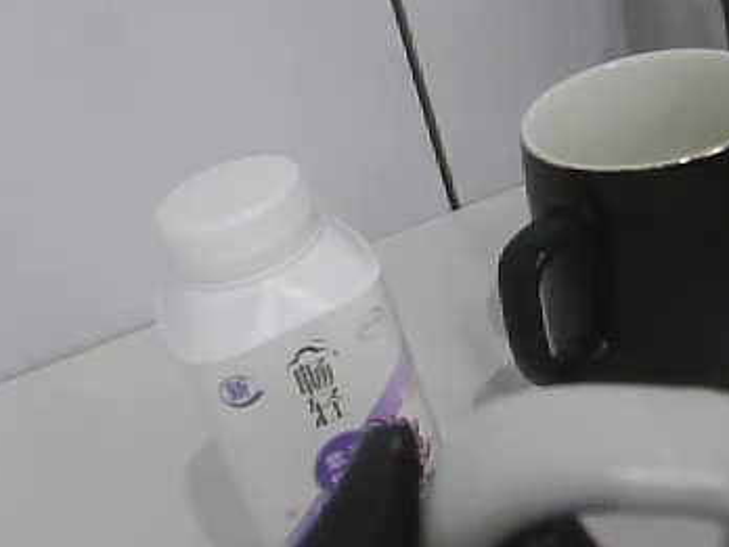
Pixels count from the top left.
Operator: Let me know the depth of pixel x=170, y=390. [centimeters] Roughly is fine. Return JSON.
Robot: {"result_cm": 41}
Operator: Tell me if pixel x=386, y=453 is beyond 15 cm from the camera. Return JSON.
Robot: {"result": false}
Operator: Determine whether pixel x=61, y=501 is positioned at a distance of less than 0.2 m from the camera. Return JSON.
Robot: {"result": false}
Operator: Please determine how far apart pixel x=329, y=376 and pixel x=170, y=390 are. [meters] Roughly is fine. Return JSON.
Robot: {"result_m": 0.17}
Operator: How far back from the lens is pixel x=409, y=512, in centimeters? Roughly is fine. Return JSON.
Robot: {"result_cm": 10}
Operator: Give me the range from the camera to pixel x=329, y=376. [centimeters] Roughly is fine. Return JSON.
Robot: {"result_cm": 26}
